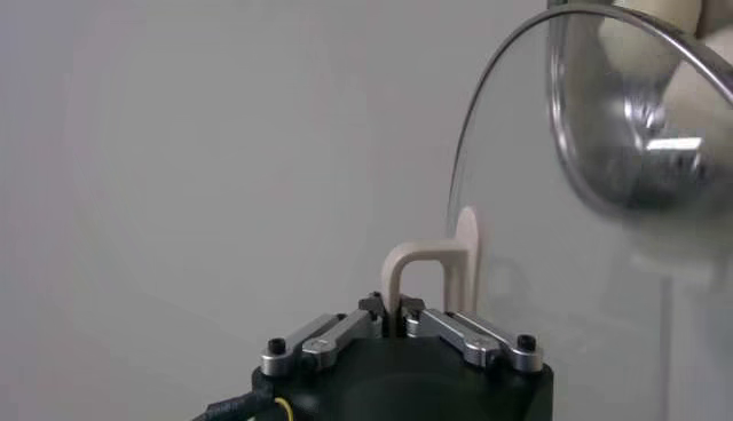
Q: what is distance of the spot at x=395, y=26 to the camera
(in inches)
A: 20.9 inches
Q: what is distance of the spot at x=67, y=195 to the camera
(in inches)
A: 23.4 inches
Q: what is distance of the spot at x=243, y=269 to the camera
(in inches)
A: 22.9 inches
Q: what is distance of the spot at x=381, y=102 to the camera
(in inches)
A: 21.3 inches
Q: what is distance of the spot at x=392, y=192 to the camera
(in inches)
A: 21.8 inches
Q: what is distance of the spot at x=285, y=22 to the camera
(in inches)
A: 21.3 inches
